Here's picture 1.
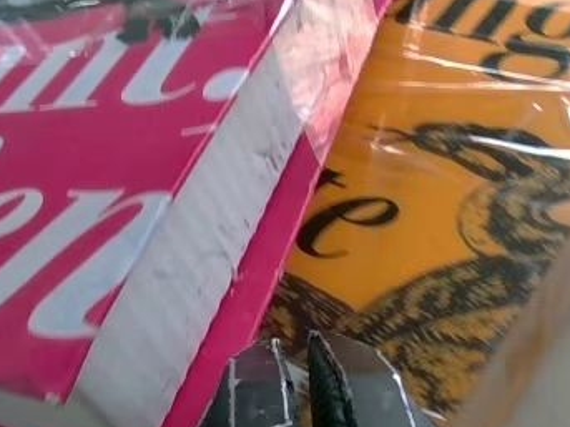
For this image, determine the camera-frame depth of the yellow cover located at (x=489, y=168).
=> 13.4 cm.
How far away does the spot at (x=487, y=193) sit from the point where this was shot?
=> 13.0 cm.
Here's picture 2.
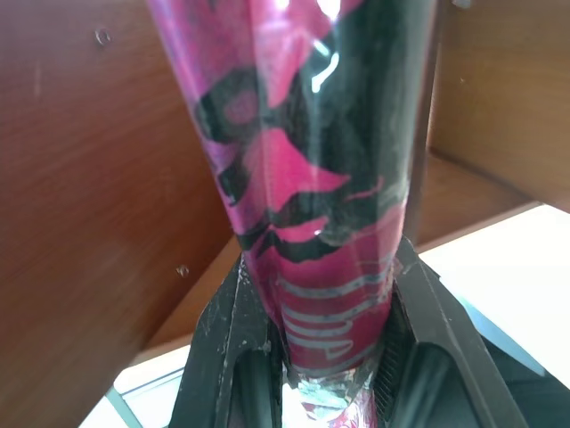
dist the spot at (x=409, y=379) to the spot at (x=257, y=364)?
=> 2.7 cm.
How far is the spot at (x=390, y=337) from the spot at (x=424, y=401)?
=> 1.2 cm.
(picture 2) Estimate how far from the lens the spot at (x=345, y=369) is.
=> 6.6 cm.
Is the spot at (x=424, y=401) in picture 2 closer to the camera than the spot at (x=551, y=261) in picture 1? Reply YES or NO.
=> YES.
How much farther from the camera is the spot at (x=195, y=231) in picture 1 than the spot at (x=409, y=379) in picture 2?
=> 4.2 cm.
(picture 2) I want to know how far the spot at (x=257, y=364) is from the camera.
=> 6.0 cm.
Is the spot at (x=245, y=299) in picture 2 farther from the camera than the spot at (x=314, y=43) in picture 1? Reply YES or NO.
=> NO.
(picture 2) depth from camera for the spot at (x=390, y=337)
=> 6.5 cm.
